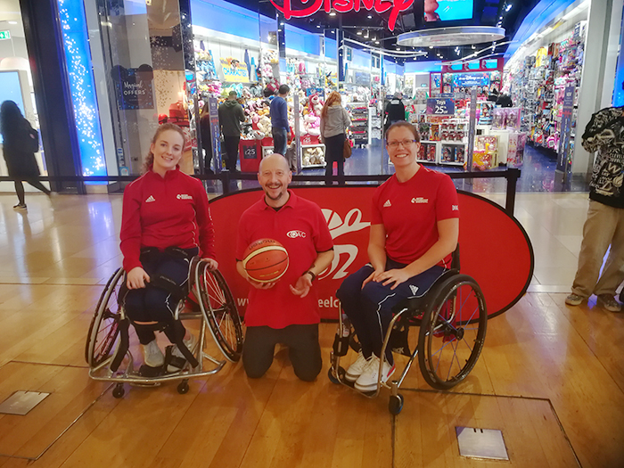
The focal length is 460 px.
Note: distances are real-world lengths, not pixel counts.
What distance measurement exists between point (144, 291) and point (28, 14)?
7644mm

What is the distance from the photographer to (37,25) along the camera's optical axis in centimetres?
767

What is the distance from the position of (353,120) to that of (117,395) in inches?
504

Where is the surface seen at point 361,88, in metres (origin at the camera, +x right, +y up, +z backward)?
(1.57, 4.62, -14.56)

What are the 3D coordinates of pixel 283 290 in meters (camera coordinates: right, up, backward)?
(-0.15, -0.30, -2.43)

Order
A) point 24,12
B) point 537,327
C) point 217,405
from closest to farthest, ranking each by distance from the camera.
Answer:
1. point 217,405
2. point 537,327
3. point 24,12

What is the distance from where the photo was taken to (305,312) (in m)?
2.45

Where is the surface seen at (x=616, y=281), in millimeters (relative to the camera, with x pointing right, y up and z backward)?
(2143, -333, -3225)

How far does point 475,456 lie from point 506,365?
0.83 meters

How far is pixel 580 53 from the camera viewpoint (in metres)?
8.89

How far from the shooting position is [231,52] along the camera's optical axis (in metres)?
10.2

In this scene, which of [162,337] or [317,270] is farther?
[162,337]

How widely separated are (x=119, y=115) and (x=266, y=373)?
6.84 m

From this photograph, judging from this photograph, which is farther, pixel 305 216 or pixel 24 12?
pixel 24 12

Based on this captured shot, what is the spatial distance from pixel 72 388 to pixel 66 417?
0.90 feet

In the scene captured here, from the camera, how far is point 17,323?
3.26 m

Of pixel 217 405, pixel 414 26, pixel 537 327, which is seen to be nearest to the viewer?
pixel 217 405

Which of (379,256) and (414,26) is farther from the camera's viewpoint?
(414,26)

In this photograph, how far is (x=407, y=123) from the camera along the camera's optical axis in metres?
2.33

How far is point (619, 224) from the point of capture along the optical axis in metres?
3.14

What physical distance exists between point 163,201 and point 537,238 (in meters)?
3.97

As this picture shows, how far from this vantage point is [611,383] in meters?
2.37

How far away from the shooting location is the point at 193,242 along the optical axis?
255 centimetres
